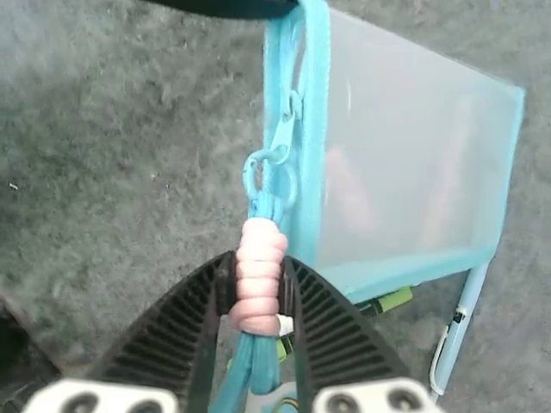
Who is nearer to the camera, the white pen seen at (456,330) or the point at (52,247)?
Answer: the point at (52,247)
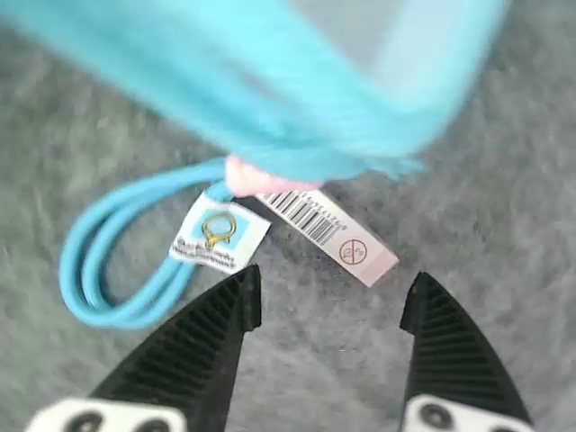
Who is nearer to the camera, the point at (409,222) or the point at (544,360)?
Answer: the point at (409,222)
